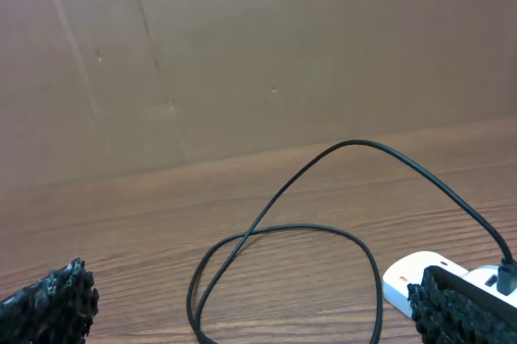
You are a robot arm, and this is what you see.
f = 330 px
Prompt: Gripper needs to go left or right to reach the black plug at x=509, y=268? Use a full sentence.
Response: Compared with the jaws, the black plug at x=509, y=268 is off to the right.

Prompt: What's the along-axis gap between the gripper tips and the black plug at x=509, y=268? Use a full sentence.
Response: In the pointing direction, the distance still to close between the jaws and the black plug at x=509, y=268 is 9.7cm.

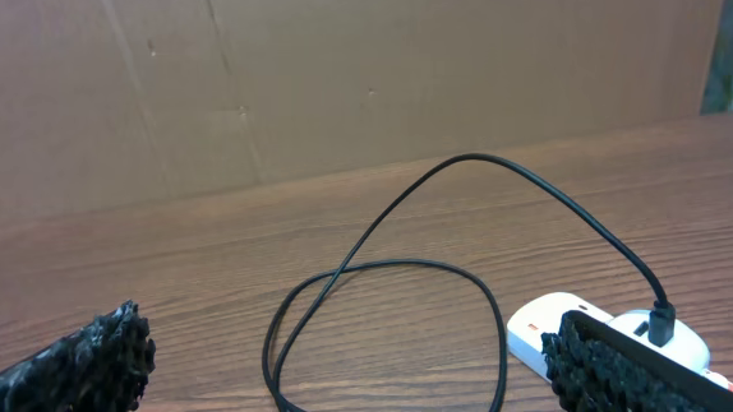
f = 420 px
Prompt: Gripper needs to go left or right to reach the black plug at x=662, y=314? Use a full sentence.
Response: Compared with the jaws, the black plug at x=662, y=314 is off to the right.

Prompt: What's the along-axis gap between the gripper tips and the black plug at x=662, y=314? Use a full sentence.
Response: In the pointing direction, the distance still to close between the jaws and the black plug at x=662, y=314 is 9.8cm.

